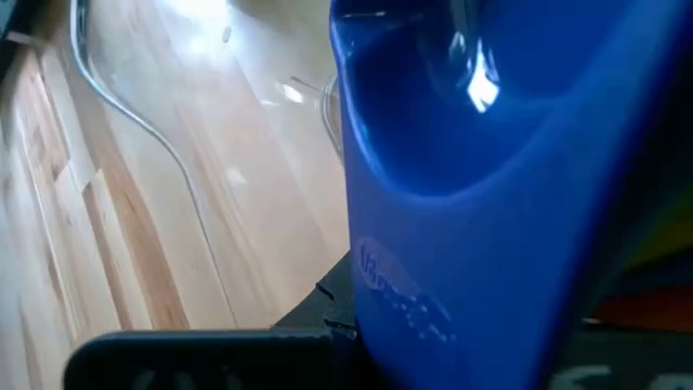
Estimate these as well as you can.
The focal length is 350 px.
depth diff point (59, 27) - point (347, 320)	288mm.
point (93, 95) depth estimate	314mm.
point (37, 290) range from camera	377mm.
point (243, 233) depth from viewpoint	219mm.
